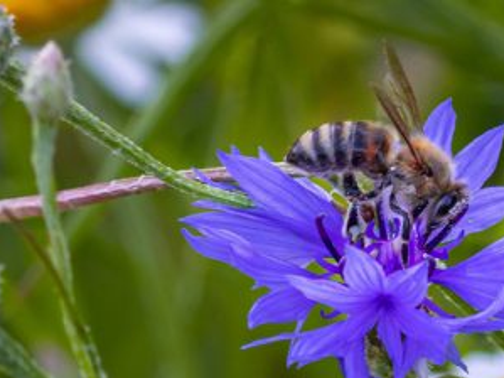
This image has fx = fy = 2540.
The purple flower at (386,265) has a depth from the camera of 226 millimetres.
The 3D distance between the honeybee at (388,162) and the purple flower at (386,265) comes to 21 millimetres.
